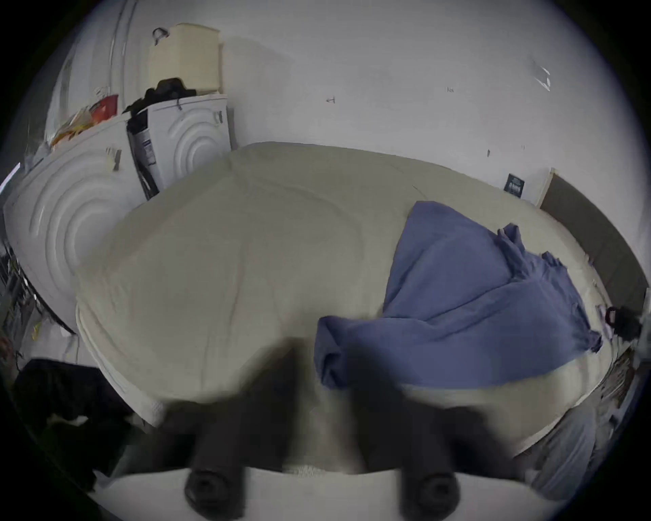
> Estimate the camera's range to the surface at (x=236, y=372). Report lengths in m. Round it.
0.15
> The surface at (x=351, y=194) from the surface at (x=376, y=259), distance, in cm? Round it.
22
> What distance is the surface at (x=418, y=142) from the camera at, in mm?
868
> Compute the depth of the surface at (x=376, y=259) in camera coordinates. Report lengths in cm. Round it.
28
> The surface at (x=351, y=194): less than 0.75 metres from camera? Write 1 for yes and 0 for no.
1
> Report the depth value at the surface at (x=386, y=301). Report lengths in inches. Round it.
9
